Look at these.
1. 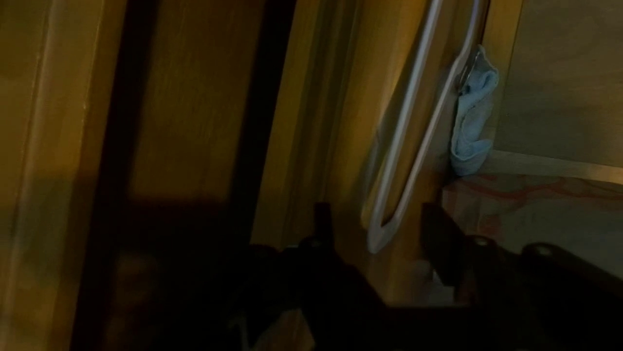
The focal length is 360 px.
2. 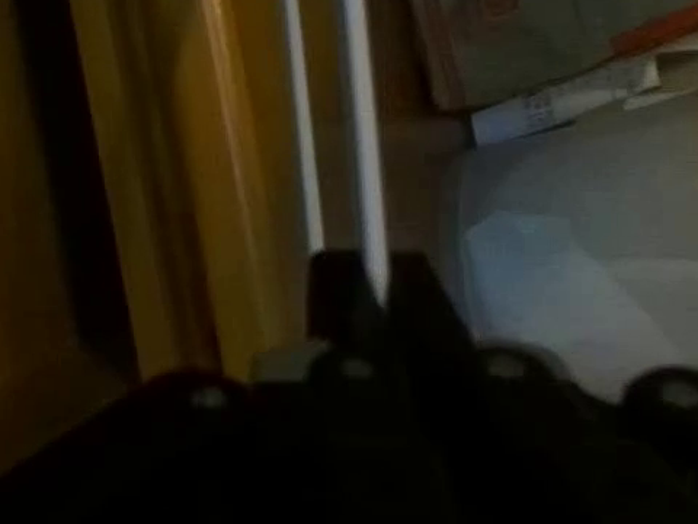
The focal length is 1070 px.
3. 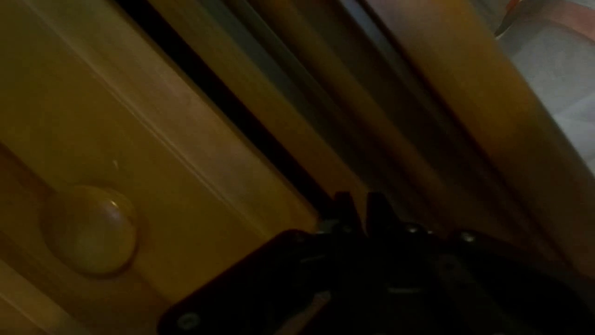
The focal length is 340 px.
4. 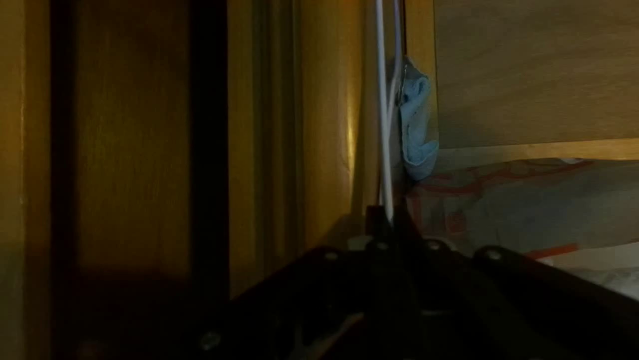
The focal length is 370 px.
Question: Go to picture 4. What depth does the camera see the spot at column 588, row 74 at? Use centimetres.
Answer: Around 51.0cm.

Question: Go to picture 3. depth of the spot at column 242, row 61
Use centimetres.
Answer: Somewhere near 18.8cm.

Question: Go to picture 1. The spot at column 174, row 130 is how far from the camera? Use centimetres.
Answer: About 37.2cm.

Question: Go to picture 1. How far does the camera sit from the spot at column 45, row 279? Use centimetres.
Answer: Roughly 15.7cm.

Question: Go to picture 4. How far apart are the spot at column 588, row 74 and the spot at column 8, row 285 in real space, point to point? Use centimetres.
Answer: Estimated: 64.2cm.

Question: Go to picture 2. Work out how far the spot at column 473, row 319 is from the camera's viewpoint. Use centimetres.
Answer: 68.2cm, roughly.

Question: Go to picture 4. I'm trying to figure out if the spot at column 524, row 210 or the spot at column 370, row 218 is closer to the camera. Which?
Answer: The spot at column 370, row 218, by the look of it.

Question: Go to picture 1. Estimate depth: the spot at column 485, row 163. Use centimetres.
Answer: Somewhere near 51.0cm.

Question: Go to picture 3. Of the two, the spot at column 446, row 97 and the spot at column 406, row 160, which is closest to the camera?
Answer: I'd say the spot at column 446, row 97.

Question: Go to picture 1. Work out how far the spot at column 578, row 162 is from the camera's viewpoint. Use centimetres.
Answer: I'd estimate 47.6cm.

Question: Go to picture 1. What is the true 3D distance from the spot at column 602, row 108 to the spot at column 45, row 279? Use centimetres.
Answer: My estimate is 60.3cm.

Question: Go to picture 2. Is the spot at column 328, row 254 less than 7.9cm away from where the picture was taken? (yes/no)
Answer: no

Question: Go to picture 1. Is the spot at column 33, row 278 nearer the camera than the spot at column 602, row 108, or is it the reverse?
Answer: Looks like the spot at column 33, row 278.

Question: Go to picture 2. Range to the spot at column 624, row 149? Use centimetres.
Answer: It's roughly 66.5cm from the lens.

